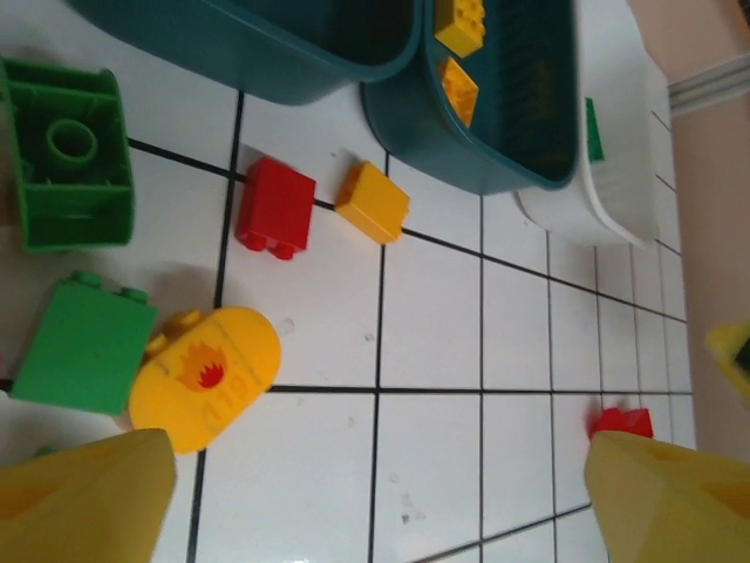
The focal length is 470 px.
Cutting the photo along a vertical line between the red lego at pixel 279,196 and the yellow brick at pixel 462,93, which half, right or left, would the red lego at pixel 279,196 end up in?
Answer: left
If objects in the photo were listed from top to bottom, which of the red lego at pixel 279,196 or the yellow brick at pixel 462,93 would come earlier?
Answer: the yellow brick
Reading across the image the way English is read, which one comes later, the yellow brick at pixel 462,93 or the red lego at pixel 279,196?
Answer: the yellow brick
